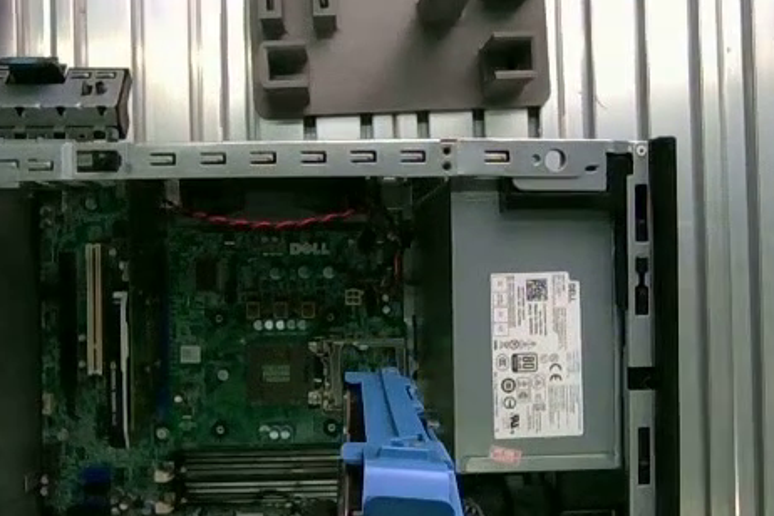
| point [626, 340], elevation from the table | 16.4cm |
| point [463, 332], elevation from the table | 15.6cm |
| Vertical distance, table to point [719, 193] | 0.0cm |
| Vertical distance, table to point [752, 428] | 0.0cm |
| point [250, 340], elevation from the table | 1.6cm |
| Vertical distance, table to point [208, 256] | 1.6cm |
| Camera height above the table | 46.4cm |
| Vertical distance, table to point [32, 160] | 17.2cm |
